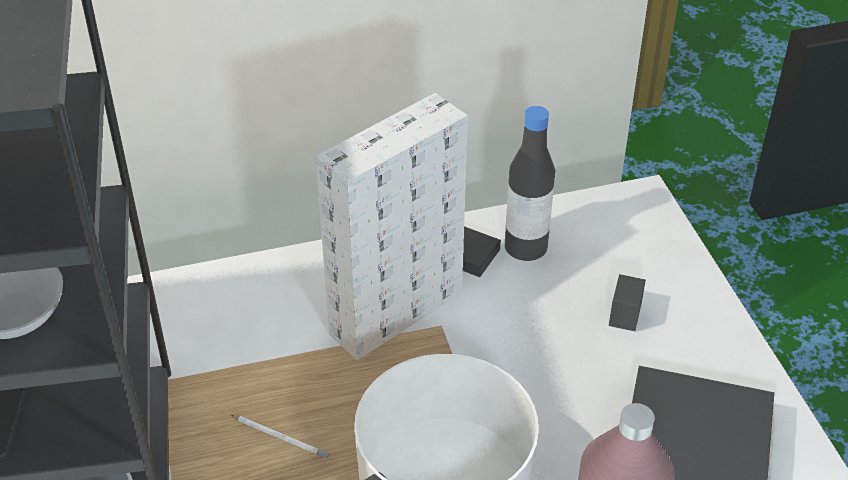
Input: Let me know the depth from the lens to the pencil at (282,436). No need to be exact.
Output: 1.5 m
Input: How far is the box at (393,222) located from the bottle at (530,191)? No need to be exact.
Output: 0.2 m
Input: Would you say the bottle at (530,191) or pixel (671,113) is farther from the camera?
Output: pixel (671,113)
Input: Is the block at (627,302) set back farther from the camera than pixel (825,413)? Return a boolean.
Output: false
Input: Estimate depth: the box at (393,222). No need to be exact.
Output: 1.5 m
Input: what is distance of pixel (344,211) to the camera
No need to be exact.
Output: 1.4 m
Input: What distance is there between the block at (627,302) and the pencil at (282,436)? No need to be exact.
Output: 0.5 m
